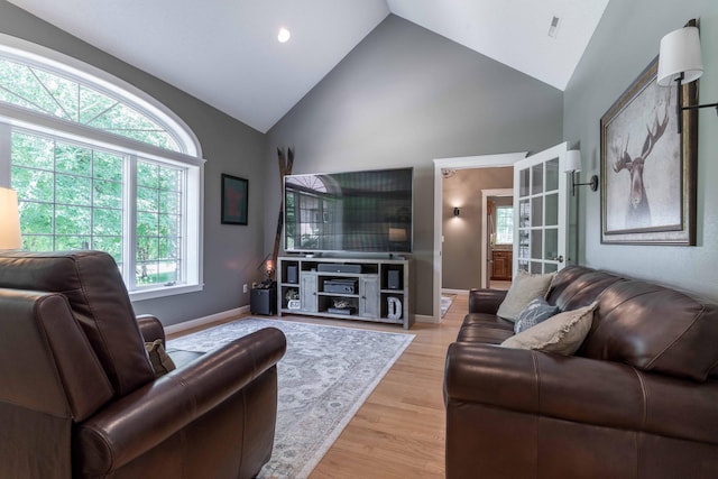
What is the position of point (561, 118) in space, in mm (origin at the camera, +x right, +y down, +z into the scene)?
(2335, -1397, 3824)

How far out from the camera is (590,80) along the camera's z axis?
2.81 m

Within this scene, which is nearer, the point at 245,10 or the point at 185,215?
the point at 245,10

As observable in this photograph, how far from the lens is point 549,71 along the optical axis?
360 cm

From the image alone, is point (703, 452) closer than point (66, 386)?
No

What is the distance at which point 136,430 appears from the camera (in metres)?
0.85

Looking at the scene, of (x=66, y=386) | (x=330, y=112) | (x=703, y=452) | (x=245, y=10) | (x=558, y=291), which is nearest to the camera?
(x=66, y=386)

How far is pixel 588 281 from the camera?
6.40 ft

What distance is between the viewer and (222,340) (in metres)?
3.48

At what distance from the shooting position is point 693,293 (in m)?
1.43

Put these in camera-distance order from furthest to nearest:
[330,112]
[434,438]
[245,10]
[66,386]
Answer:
[330,112]
[245,10]
[434,438]
[66,386]

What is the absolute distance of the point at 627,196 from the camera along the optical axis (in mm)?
2035

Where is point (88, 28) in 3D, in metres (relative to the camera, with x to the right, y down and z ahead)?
(-2.32, -1.80, 2.84)

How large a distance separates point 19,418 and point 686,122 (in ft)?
8.70

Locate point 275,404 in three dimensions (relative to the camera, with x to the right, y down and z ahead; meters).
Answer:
(-0.38, 0.76, 1.52)

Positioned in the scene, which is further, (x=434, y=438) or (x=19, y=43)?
(x=19, y=43)

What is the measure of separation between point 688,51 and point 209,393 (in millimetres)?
2081

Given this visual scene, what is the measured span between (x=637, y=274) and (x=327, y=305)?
3.46 m

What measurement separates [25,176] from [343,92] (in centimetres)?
365

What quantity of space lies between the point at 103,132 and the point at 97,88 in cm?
44

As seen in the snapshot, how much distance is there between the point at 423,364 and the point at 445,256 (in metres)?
4.31

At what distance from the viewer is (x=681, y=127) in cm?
148

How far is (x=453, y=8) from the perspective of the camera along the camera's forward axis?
11.8 ft
